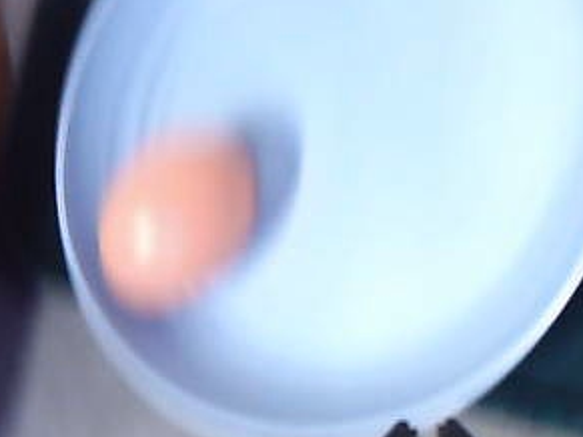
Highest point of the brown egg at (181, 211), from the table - 4.3 cm
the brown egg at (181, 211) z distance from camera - 27.7 cm
